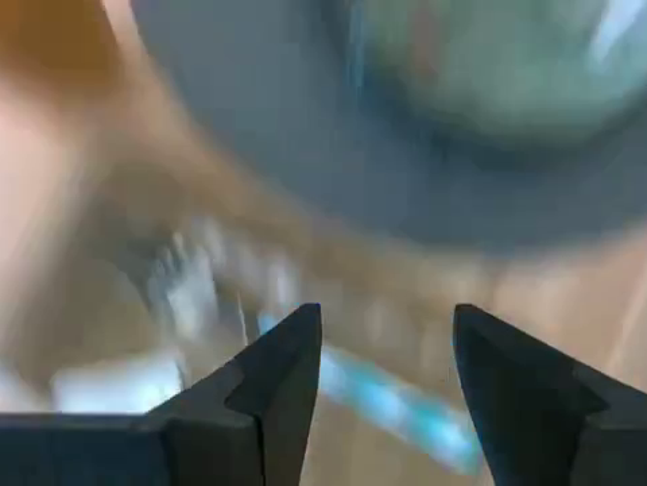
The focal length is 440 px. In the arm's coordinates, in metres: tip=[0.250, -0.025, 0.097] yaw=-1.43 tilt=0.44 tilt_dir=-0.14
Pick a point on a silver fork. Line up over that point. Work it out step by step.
Silver fork: at (375, 396)
Going straight down, the gripper lands at: (337, 300)
Offset right in the image ≈ 0.019 m
Offset up in the image ≈ -0.047 m
Image right, in the arm's axes = (cos(yaw), sin(yaw)) = (cos(-1.43), sin(-1.43)) = (0.140, -0.990)
Image up, in the arm's axes = (-sin(yaw), cos(yaw)) = (0.990, 0.140)
Move = offset right × image right + offset up × image up = 0.019 × (0.140, -0.990) + (-0.047) × (0.990, 0.140) = (-0.044, -0.025) m
New position = tip + move = (0.250, -0.025) + (-0.044, -0.025) = (0.206, -0.050) m
Length of the move = √((-0.044)² + (-0.025)²) = 0.051 m
Already lined up (within 0.02 m)? 0.051 ≥ 0.02, so no
